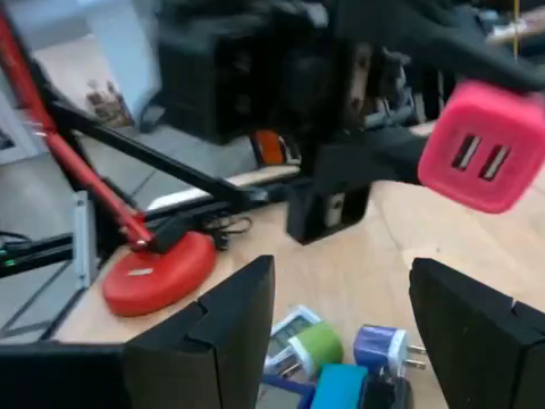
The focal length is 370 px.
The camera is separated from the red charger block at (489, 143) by 4.3 inches.
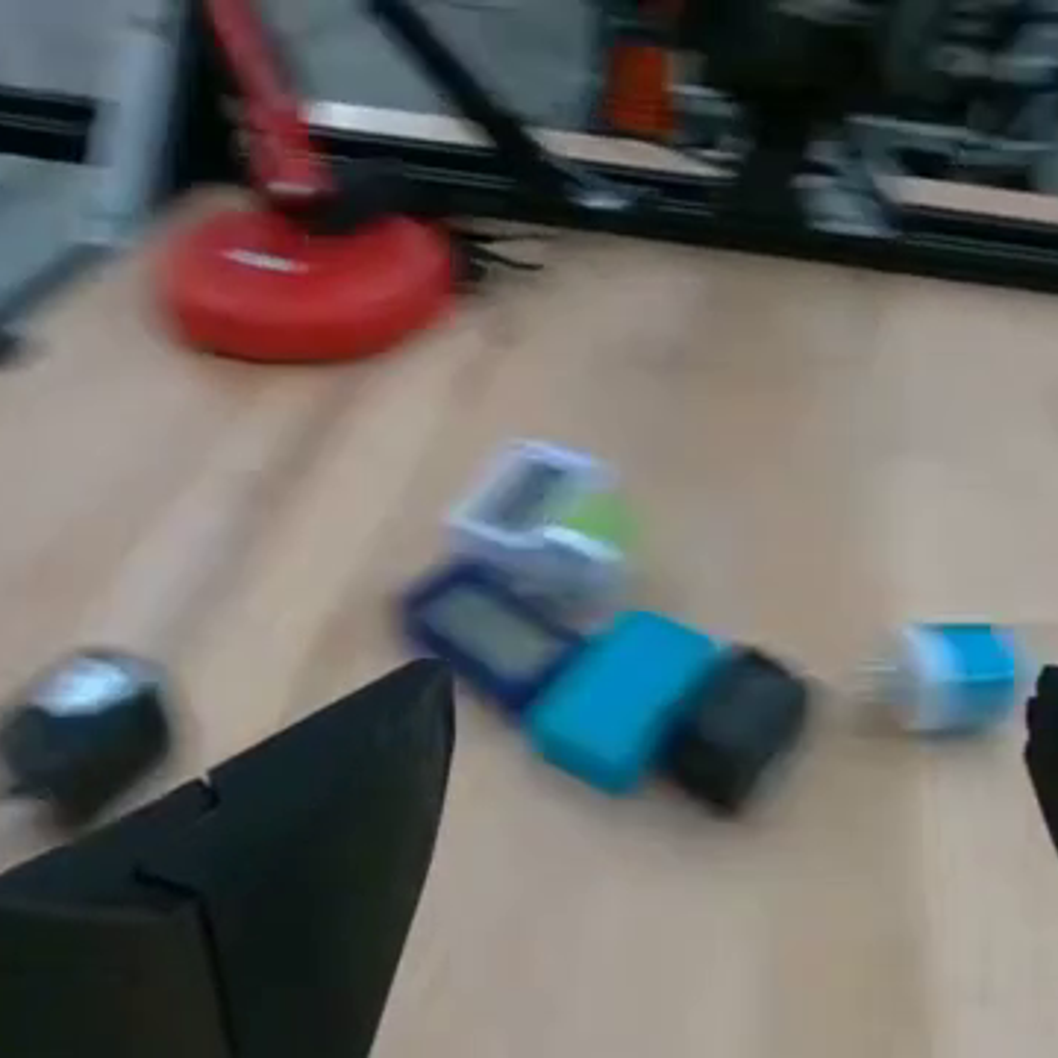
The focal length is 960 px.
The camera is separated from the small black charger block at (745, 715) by 10.7 inches.
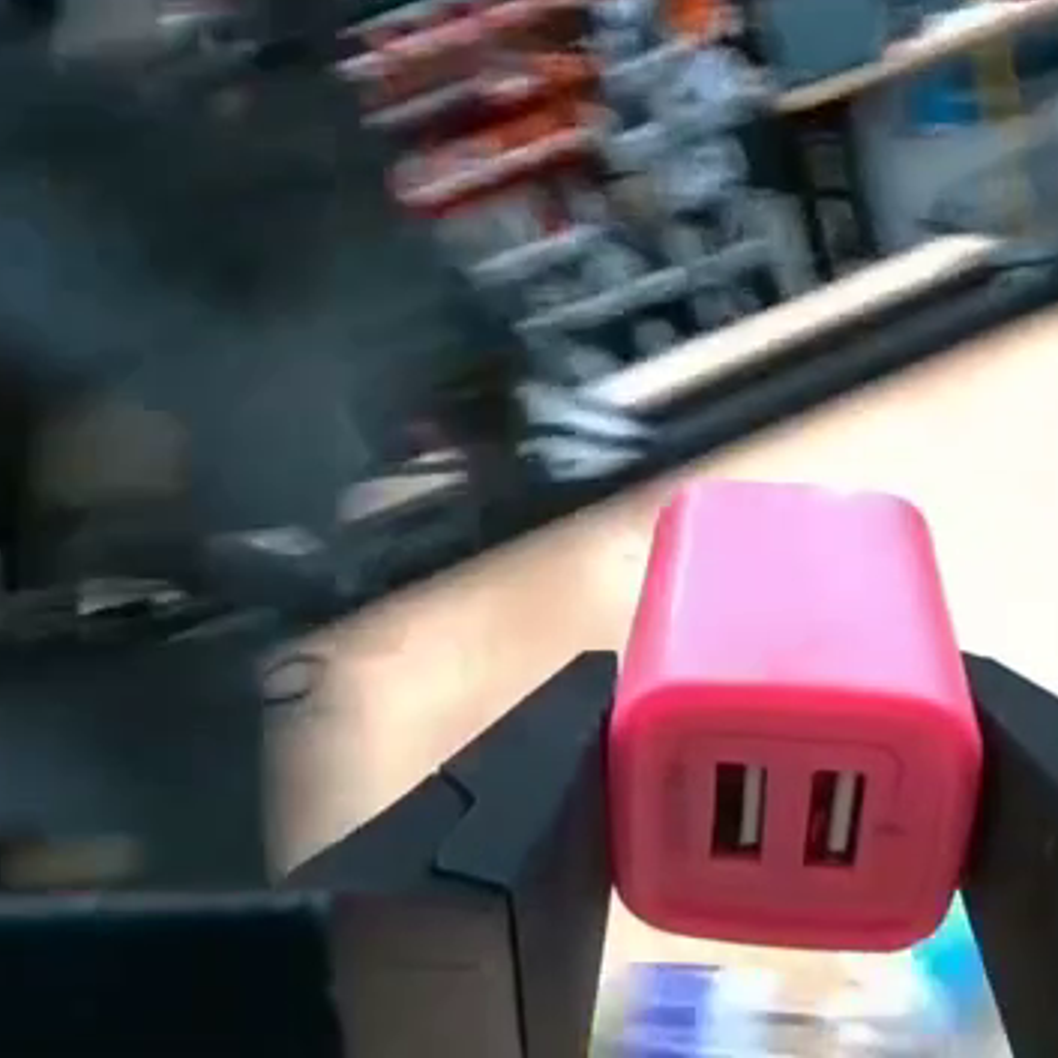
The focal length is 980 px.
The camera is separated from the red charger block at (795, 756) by 3.2 inches.
